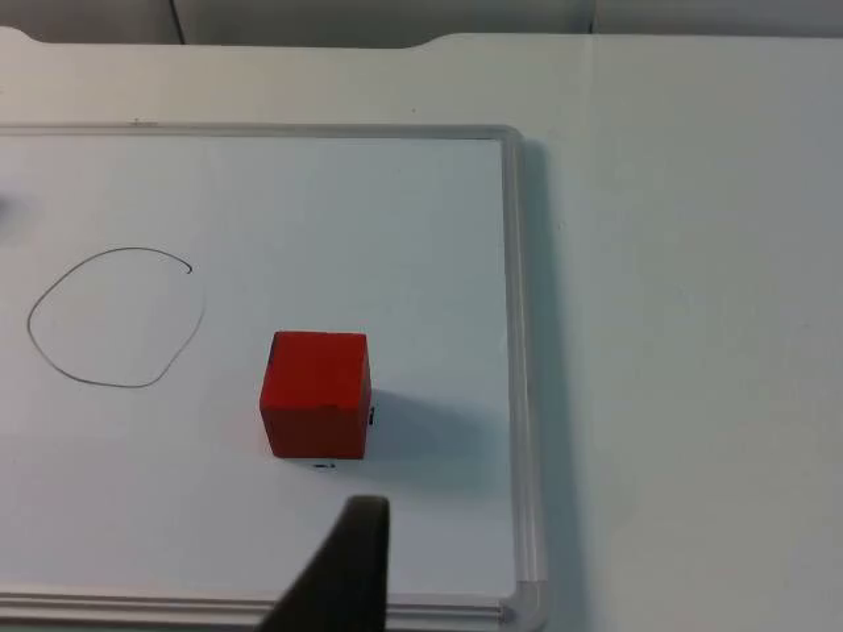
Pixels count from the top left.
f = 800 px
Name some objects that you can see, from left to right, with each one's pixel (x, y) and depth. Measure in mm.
- whiteboard: [146, 279]; 526 mm
- red cube: [315, 399]; 393 mm

